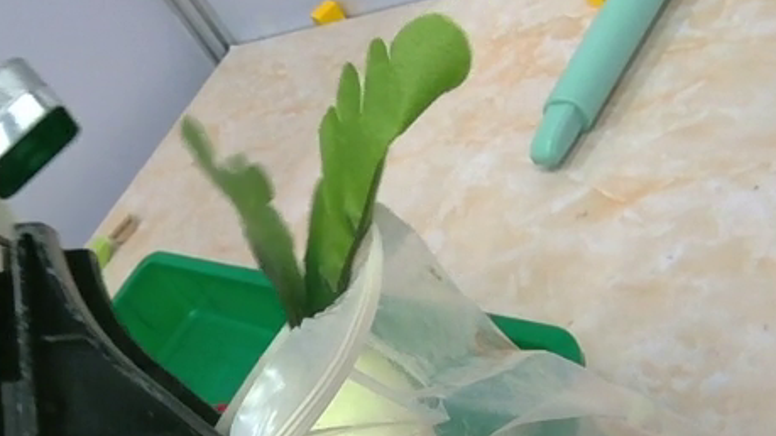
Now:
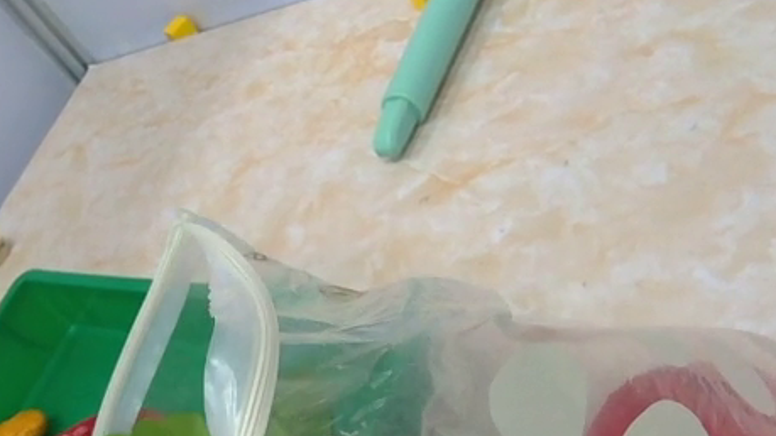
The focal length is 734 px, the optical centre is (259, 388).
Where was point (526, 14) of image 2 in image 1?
[720, 16]
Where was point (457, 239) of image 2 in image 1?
[617, 261]
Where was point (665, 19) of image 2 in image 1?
out of view
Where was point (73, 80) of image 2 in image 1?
[213, 60]
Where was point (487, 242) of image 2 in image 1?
[652, 268]
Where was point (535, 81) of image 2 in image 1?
[724, 93]
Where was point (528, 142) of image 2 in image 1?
[710, 161]
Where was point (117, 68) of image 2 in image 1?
[259, 50]
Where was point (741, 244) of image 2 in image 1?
out of view
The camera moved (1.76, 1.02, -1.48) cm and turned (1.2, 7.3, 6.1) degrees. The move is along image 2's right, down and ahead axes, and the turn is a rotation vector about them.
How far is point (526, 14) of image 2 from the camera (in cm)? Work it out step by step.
Match in image 1: (720, 16)
Lens distortion: too large to triangulate
Estimated depth ≈ 51.0 cm
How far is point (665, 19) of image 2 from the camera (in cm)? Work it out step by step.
Match in image 1: out of view, so can't triangulate
Estimated depth ≈ 44.0 cm
